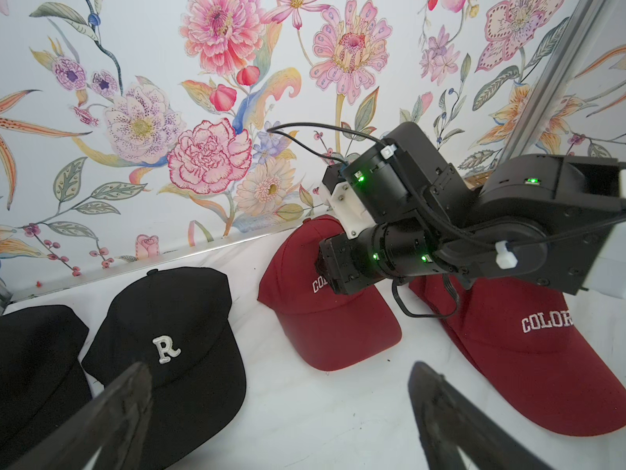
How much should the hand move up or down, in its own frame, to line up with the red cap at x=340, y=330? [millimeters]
189 millimeters down.
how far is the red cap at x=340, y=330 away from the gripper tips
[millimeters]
286 millimeters.
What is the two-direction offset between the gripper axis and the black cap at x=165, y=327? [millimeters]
143 millimeters to the left and 162 millimeters down.
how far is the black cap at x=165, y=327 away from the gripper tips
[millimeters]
280 millimeters.
